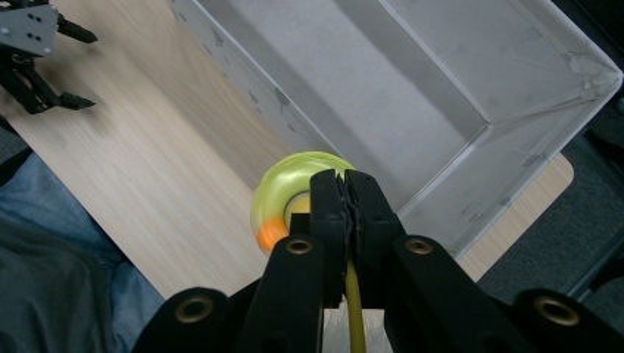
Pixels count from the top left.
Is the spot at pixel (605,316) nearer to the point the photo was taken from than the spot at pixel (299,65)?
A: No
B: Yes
A: No

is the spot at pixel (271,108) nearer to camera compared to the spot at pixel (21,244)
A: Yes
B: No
A: Yes

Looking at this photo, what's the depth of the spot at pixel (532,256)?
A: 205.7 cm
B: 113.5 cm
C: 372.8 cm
B: 113.5 cm

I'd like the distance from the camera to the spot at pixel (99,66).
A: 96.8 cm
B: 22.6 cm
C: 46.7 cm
C: 46.7 cm

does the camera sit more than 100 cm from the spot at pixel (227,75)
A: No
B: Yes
A: No

